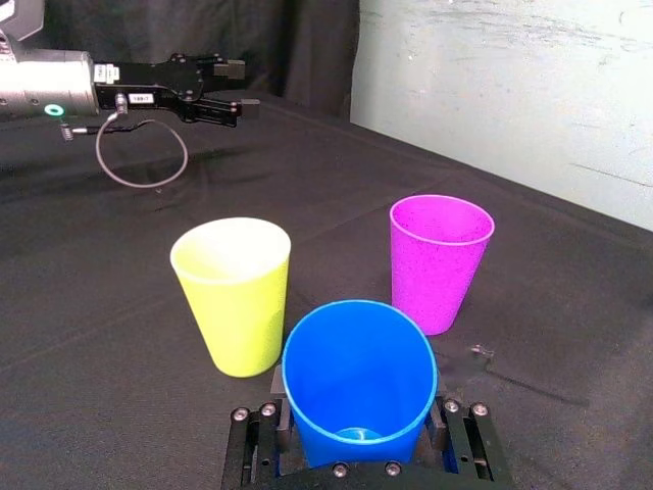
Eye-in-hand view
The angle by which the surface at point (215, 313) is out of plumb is 9°.
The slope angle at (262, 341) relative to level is 81°.
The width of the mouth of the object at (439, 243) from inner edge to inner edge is 6 cm.
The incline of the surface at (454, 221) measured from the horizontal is 82°.
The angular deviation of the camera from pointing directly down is 57°.
